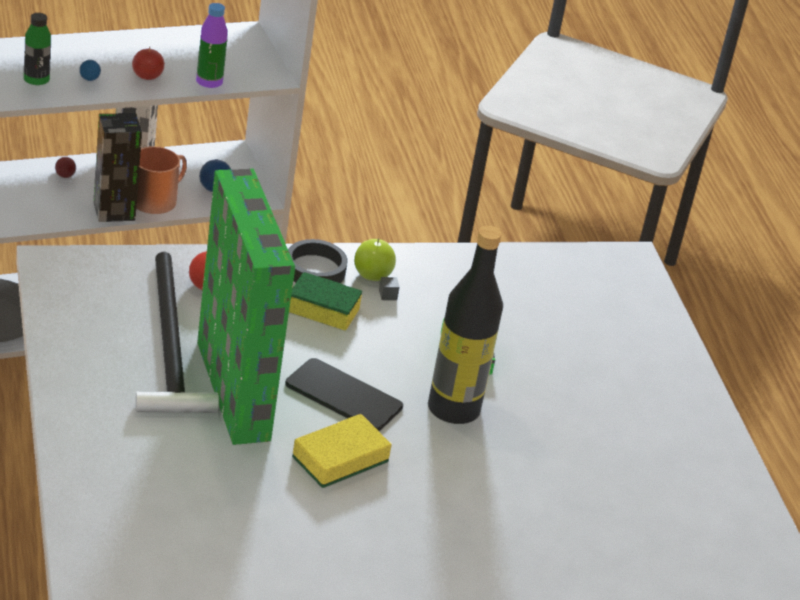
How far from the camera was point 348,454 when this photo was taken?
104.97 inches

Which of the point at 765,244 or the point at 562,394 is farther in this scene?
the point at 765,244

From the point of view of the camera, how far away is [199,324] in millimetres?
2836

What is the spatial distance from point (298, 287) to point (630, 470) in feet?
1.823

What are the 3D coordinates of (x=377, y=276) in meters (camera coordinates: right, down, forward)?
(-0.034, -0.035, 3.012)

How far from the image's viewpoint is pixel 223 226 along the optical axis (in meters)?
2.660

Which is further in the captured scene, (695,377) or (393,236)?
(393,236)

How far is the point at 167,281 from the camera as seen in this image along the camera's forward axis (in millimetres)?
2923

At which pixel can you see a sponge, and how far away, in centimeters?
(325,301), 292.1 centimeters

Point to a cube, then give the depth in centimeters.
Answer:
[389,288], 299.1 centimeters

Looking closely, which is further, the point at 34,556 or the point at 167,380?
the point at 34,556

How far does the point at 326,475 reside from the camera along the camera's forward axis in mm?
2641

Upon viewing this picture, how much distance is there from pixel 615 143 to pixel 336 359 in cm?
137.2

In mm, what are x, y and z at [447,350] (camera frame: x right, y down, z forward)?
(65, 69, 2736)

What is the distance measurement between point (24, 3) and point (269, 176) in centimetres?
133.3

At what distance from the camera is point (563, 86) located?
423.0 centimetres

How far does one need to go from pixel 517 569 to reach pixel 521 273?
653 mm

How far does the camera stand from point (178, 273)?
298.4cm

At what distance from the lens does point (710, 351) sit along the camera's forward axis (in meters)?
4.335
